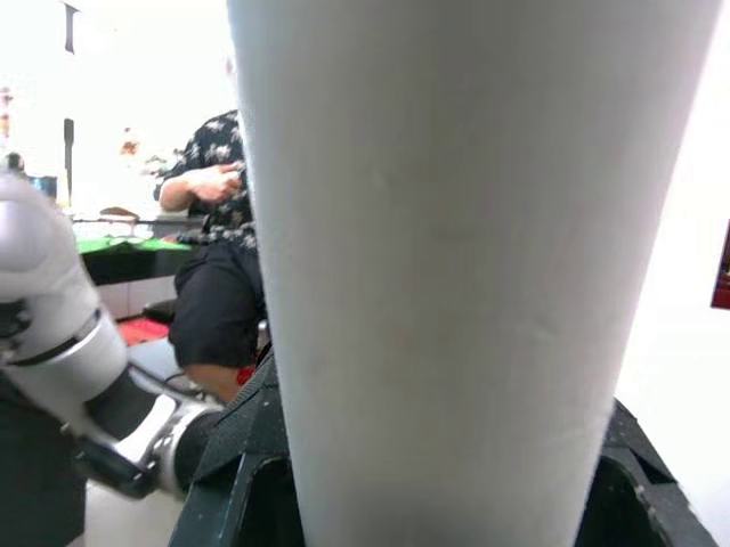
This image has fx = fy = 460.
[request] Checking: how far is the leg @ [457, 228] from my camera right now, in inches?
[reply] 2.1 inches
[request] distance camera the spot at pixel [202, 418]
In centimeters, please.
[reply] 30.4 centimeters
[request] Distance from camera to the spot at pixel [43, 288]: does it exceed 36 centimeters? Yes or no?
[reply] no
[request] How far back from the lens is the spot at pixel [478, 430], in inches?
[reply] 2.2 inches
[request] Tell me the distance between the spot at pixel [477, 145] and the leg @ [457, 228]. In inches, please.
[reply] 0.4 inches
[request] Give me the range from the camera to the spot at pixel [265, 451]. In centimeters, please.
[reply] 6.6 centimeters
